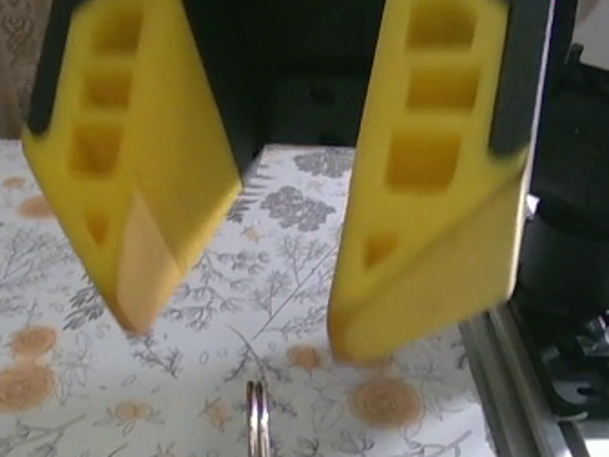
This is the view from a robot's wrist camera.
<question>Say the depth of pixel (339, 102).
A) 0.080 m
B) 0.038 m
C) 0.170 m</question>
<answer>C</answer>
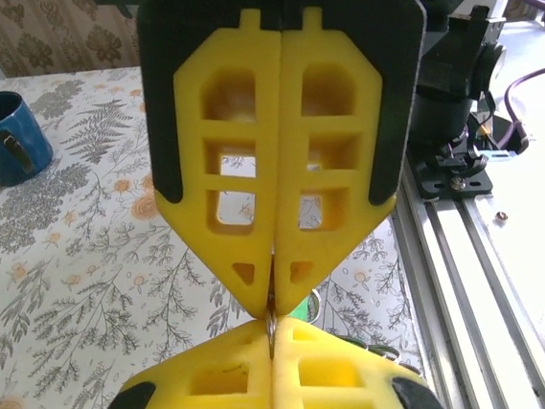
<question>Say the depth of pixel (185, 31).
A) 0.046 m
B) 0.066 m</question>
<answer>B</answer>
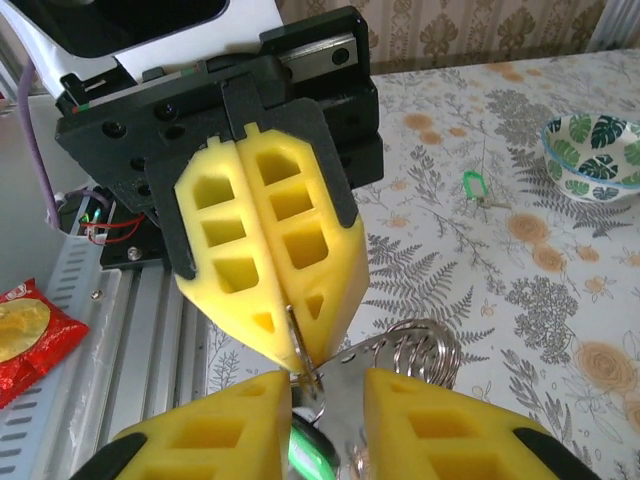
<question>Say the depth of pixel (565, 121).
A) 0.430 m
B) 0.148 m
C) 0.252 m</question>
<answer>A</answer>
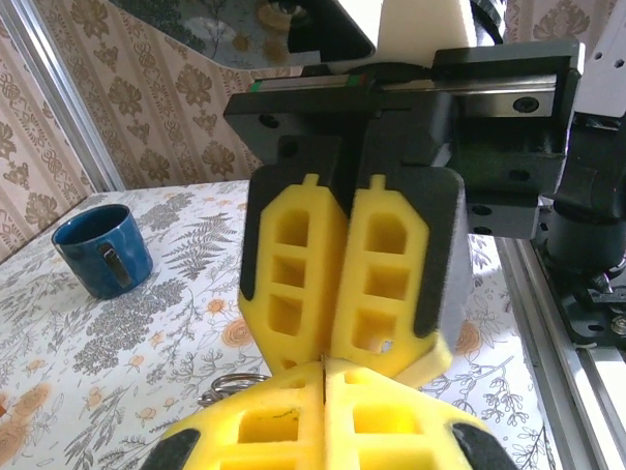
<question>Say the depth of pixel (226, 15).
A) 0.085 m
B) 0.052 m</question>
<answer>A</answer>
